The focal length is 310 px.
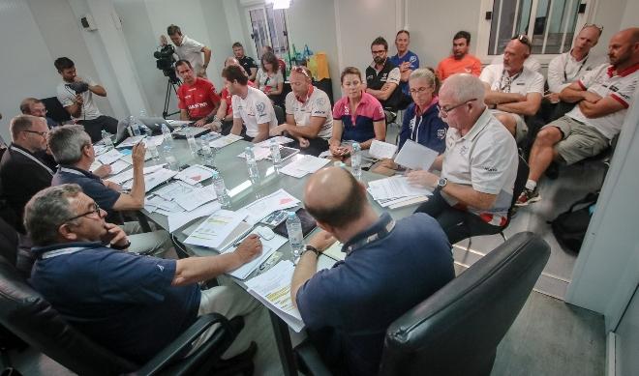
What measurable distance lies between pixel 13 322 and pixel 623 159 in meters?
2.31

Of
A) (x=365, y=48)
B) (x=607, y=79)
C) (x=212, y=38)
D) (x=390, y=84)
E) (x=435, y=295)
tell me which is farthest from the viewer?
(x=212, y=38)

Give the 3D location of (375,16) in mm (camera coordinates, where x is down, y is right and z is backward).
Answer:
(-2767, 899, -5020)

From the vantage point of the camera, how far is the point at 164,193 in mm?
2053

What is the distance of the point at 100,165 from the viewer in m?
2.71

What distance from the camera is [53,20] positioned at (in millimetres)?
4672

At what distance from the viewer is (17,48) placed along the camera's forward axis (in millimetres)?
4484

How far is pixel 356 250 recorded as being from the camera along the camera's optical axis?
88cm

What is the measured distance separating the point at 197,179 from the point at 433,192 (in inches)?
60.9

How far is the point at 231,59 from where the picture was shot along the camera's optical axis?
205 inches

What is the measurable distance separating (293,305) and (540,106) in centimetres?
342

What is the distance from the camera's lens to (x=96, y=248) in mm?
1165

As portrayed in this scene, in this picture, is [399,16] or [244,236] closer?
[244,236]

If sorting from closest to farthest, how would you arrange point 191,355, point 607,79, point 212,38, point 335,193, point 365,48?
point 335,193, point 191,355, point 607,79, point 365,48, point 212,38

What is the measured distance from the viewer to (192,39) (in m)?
6.20

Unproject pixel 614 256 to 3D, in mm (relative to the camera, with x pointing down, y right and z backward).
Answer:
(340, 1460, -1540)

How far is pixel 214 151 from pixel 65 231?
5.54ft

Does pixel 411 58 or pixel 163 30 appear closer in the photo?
pixel 411 58

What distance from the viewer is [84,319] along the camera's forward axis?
1.09 m

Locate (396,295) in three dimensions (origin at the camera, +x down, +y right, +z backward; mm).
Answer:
(277, 199, -803)

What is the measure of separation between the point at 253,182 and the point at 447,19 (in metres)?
4.00

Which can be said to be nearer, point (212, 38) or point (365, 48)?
point (365, 48)

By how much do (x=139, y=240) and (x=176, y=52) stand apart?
4.71m
